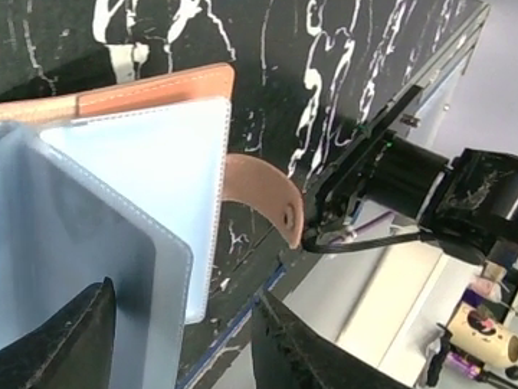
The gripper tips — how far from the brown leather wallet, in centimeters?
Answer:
7.6 centimetres
